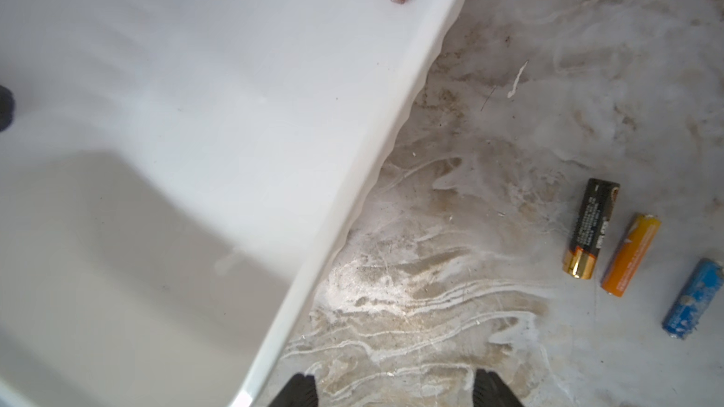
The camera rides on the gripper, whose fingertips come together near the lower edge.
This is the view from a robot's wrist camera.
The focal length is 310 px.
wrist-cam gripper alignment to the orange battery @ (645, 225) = Right: 127 mm and up: 10 mm.
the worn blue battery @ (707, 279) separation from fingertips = 173 mm.
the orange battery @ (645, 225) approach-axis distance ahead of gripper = 79 mm.
